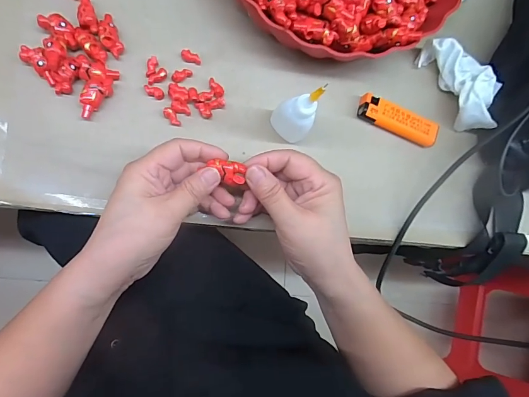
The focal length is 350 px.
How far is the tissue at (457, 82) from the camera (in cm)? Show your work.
Opposite edges: (436, 38), (490, 129)
Real span ≈ 10.1 cm
Span in pixels = √((490 - 436)² + (129 - 38)²) = 106 px
Distance from the camera = focal length × real span / span in pixels = 350 × 10.1 / 106 = 33.3 cm
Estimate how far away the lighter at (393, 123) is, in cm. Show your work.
Opposite edges: (359, 102), (436, 139)
Real span ≈ 8.1 cm
Span in pixels = √((436 - 359)² + (139 - 102)²) = 85 px
Distance from the camera = focal length × real span / span in pixels = 350 × 8.1 / 85 = 33.4 cm
